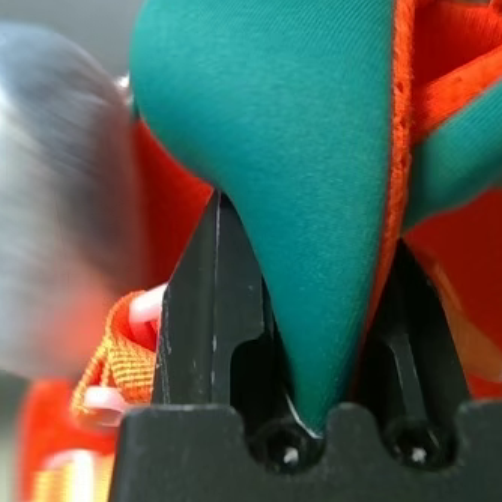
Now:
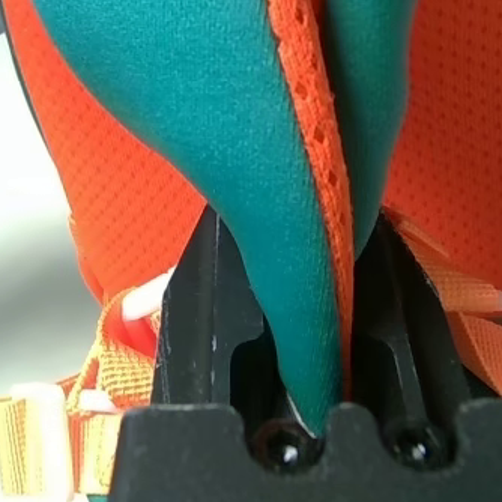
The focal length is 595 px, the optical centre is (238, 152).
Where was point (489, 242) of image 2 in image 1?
out of view
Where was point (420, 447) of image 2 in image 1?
on the gripper
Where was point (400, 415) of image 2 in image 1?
on the gripper
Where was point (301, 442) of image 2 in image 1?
on the gripper
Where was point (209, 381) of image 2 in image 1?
on the gripper
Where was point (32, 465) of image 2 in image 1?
out of view
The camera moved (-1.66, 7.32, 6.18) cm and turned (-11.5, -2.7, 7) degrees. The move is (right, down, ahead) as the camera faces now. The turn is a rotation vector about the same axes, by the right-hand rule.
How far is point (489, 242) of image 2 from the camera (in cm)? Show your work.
Same point in image 1: out of view, so can't triangulate
Depth by eye ≈ 14.1 cm
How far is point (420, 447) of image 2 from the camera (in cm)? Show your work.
Same point in image 1: it moves with the camera, so can't triangulate
Depth by eye ≈ 6.3 cm
